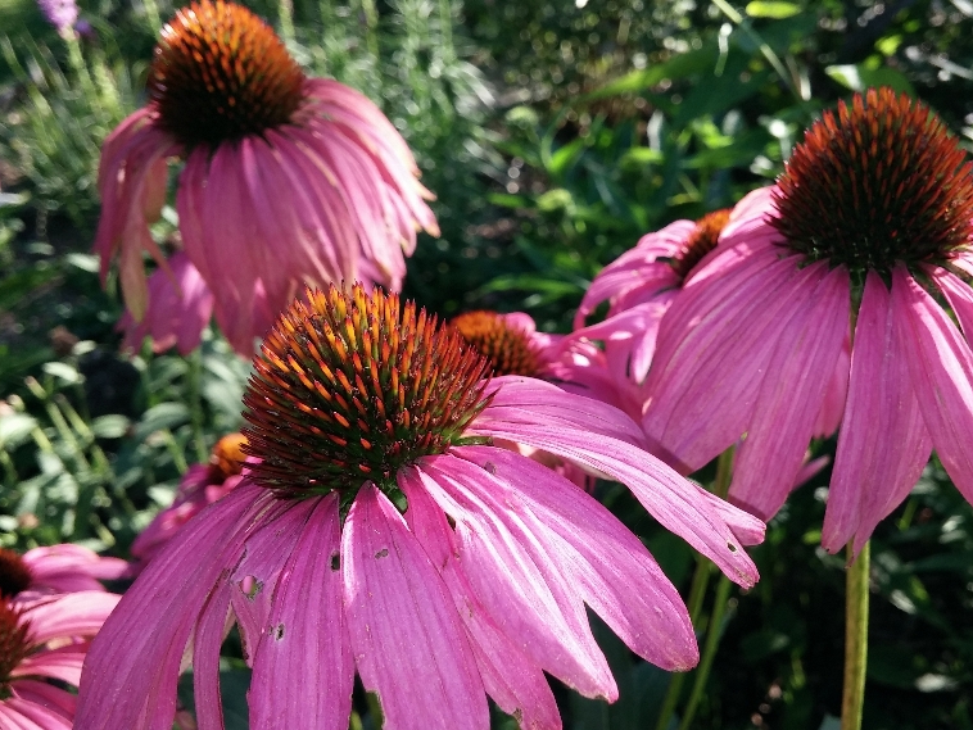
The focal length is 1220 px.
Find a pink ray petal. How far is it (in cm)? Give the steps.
Pixel: (874, 429)
Endpoints: (859, 549), (877, 275)
Size in pixels = sqrt((877 - 859)^2 + (549 - 275)^2) = 275 px
Physical size: about 4.2 cm
Distance = focal length * physical size / size in pixels = 1220 * 4.2 / 275 = 18.6 cm
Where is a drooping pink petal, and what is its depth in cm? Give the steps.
Pixel: (628, 471)
Endpoints: (499, 391), (756, 571)
Size in pixels = sqrt((756 - 499)^2 + (571 - 391)^2) = 314 px
Physical size: about 4.4 cm
Distance = focal length * physical size / size in pixels = 1220 * 4.4 / 314 = 17.1 cm
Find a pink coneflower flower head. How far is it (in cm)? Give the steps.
Pixel: (407, 542)
Endpoints: (125, 598), (756, 521)
Size in pixels = sqrt((756 - 125)^2 + (598 - 521)^2) = 636 px
Physical size: about 8.8 cm
Distance = focal length * physical size / size in pixels = 1220 * 8.8 / 636 = 16.9 cm
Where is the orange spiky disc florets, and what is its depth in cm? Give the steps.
Pixel: (356, 393)
Endpoints: (245, 434), (471, 349)
Size in pixels = sqrt((471 - 245)^2 + (434 - 349)^2) = 241 px
Physical size: about 3.8 cm
Distance = focal length * physical size / size in pixels = 1220 * 3.8 / 241 = 19.2 cm
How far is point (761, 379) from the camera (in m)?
0.200
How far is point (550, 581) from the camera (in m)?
0.159
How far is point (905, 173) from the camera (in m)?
0.224
